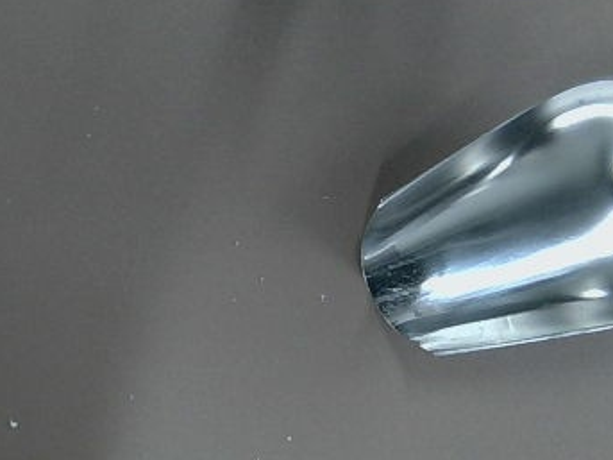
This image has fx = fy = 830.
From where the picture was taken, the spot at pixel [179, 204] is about 35.2 centimetres away.
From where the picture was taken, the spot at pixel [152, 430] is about 34.6 centimetres away.
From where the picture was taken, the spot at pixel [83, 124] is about 35.0 centimetres away.
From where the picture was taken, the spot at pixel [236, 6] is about 35.9 centimetres away.
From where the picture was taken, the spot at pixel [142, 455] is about 34.5 centimetres away.
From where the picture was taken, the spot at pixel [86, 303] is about 34.6 centimetres away.
